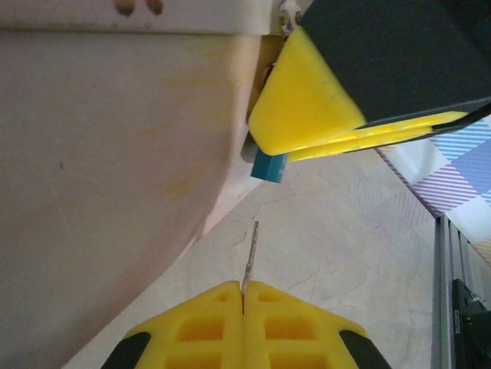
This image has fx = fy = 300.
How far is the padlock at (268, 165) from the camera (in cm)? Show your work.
Real span ~ 1.2 cm
Edge pixels: (253, 161), (284, 169)
Span in pixels = sqrt((284 - 253)**2 + (169 - 161)**2) = 32 px
Depth = focal length * real span / span in pixels = 300 * 1.2 / 32 = 11.2 cm
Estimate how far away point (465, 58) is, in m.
0.075
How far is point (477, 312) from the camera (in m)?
0.432
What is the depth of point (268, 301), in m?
0.077
